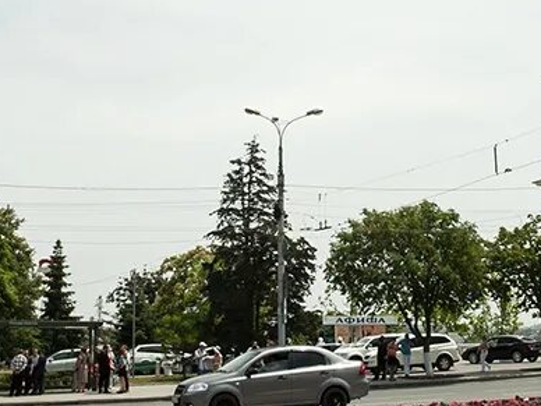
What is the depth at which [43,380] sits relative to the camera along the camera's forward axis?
3491 cm

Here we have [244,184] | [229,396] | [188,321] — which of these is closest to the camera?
[229,396]

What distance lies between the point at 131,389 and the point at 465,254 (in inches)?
579

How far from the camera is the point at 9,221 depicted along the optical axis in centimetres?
6634

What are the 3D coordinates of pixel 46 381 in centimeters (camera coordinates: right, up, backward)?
(-921, -739, -3841)

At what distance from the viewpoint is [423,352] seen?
40.6 metres

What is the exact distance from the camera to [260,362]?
19357mm

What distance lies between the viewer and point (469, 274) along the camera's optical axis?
3786cm

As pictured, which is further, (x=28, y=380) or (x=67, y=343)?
(x=67, y=343)

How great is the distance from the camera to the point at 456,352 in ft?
143

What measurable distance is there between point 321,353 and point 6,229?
4653 centimetres

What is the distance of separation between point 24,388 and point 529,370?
20802 millimetres

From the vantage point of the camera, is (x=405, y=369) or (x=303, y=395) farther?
(x=405, y=369)

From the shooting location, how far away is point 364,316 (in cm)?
4076

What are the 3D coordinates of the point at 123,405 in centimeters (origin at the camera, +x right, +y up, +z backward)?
(-436, -604, -2751)

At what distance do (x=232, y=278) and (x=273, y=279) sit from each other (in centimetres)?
262

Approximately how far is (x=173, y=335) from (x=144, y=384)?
104 ft

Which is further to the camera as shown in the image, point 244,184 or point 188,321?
point 188,321

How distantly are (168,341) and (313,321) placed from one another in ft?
63.4

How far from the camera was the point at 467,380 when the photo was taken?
113ft

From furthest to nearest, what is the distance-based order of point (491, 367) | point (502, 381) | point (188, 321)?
1. point (188, 321)
2. point (491, 367)
3. point (502, 381)

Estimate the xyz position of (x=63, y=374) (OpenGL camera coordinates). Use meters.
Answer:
(-8.75, -7.29, -39.37)

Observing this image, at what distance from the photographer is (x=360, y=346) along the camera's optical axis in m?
43.7
